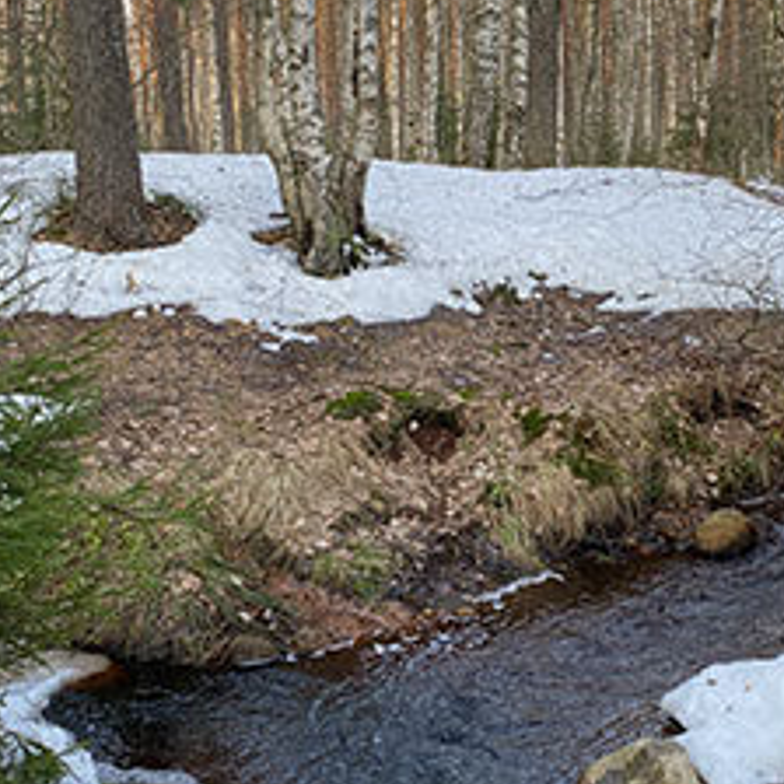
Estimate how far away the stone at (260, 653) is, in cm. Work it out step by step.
Endpoints: (229, 658), (284, 653)
Real span ≈ 33.1 cm
Apparent span = √((284 − 229)² + (658 − 653)²) = 55 px
Focal length ≈ 1050 px
Distance from the camera = focal length × real span / apparent span = 1050 × 33.1 / 55 = 631.9 cm
